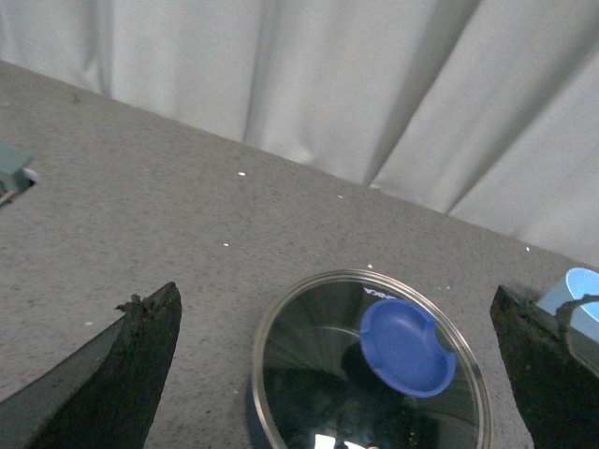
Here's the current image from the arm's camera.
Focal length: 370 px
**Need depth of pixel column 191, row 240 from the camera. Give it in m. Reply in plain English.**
The camera's distance to pixel column 191, row 240 comes out to 0.402 m.

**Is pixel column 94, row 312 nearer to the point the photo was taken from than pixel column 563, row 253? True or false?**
true

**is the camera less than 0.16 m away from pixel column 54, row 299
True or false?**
false

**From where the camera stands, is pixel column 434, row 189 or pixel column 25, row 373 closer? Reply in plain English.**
In the comparison between pixel column 434, row 189 and pixel column 25, row 373, the closer to the camera is pixel column 25, row 373.

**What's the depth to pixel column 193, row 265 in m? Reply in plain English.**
Relative to the camera, pixel column 193, row 265 sits at a depth of 0.380 m.

